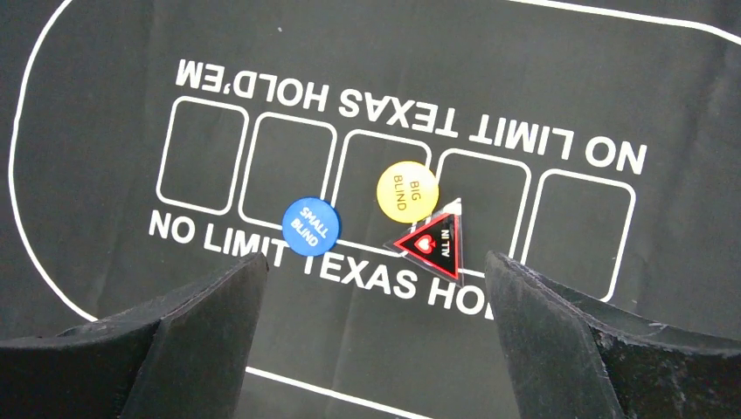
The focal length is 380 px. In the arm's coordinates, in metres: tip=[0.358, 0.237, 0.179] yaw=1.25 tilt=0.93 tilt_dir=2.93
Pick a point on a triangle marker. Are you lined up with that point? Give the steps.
Triangle marker: pixel (428, 244)
Where the gripper would land, going straight down: (403, 267)
Gap right in the picture ≈ 0.021 m
Gap up in the picture ≈ 0.019 m
Picture right, in the arm's axes = (cos(yaw), sin(yaw)) = (cos(1.25), sin(1.25)) = (0.315, 0.949)
Picture up, in the arm's axes = (-sin(yaw), cos(yaw)) = (-0.949, 0.315)
Move = gap right × picture right + gap up × picture up = 0.021 × (0.315, 0.949) + 0.019 × (-0.949, 0.315) = (-0.011, 0.026) m
Target = tip + move = (0.358, 0.237) + (-0.011, 0.026) = (0.347, 0.263) m
Distance to move = √((-0.011)² + 0.026²) = 0.028 m
Lined up (within 0.02 m)? 0.028 ≥ 0.02, so no
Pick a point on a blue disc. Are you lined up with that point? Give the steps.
Blue disc: pixel (309, 217)
Where the gripper would land, going straight down: (403, 267)
Gap right in the picture ≈ -0.076 m
Gap up in the picture ≈ 0.040 m
Picture right, in the arm's axes = (cos(yaw), sin(yaw)) = (cos(1.25), sin(1.25)) = (0.315, 0.949)
Picture up, in the arm's axes = (-sin(yaw), cos(yaw)) = (-0.949, 0.315)
Move = gap right × picture right + gap up × picture up = -0.076 × (0.315, 0.949) + 0.040 × (-0.949, 0.315) = (-0.062, -0.060) m
Target = tip + move = (0.358, 0.237) + (-0.062, -0.060) = (0.296, 0.177) m
Distance to move = √((-0.062)² + (-0.060)²) = 0.086 m
Lined up (within 0.02 m)? 0.086 ≥ 0.02, so no
